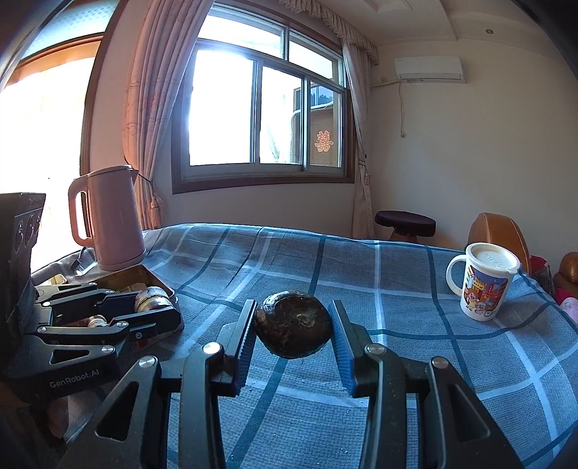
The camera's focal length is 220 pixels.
Before I do anything, I need to know how wide the dark brown rounded fruit is. Answer in centimetres. Answer in JSON.
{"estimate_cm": 3.7}
The dark brown rounded fruit is how far from the camera in centimetres? Answer in JSON.
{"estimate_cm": 9.9}
